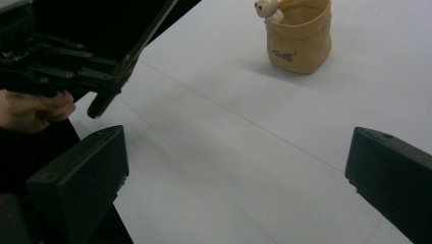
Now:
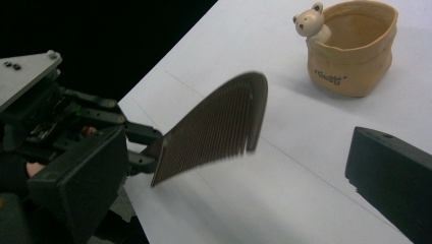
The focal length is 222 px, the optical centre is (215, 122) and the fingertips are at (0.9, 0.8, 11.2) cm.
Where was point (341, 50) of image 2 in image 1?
[291, 26]
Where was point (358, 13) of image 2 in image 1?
[304, 5]
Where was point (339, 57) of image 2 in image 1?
[289, 33]
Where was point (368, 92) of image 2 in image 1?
[314, 69]
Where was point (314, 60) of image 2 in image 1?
[271, 40]
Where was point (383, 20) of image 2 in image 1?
[322, 9]
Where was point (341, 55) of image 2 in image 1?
[291, 31]
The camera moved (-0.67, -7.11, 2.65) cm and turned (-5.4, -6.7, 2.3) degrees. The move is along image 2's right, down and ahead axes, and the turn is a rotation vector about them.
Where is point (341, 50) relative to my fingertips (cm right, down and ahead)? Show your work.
In image 1: (291, 26)
Lens distortion: small
Without the rotation = (291, 26) rotated by (5.4, 6.7, -2.3) degrees = (321, -9)
Parallax in y = -9 - 50 = -59 px
Pixels from centre = -9 - 122 = -131 px
Depth = (focal length * move down - pixels from centre * move ahead) / parallax = (222 * (-7.11) - (-131) * 2.65) / (-59) = (-1578.42 - (-347.15)) / (-59) = -1231.27 / (-59) = 20.9 cm
Right of the camera: about 12.1 cm
Down from the camera: about -6.8 cm
Offset = (right, down, depth) - fingertips = (12.1, -6.8, 20.9) - (0.9, 0.8, 11.2) = (11.2, -7.6, 9.7) cm
Between the fingers? no
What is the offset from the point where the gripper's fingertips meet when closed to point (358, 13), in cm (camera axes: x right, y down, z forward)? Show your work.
In image 1: (304, 5)
Lens distortion: small
Without the rotation = (304, 5) rotated by (5.4, 6.7, -2.3) degrees = (336, -36)
Parallax in y = -36 - 13 = -49 px
Pixels from centre = -36 - 122 = -158 px
Depth = (focal length * move down - pixels from centre * move ahead) / parallax = (222 * (-7.11) - (-158) * 2.65) / (-49) = (-1578.42 - (-418.7)) / (-49) = -1159.72 / (-49) = 23.7 cm
Right of the camera: about 15.5 cm
Down from the camera: about -11.8 cm
Offset = (right, down, depth) - fingertips = (15.5, -11.8, 23.7) - (0.9, 0.8, 11.2) = (14.6, -12.6, 12.5) cm
Between the fingers? no
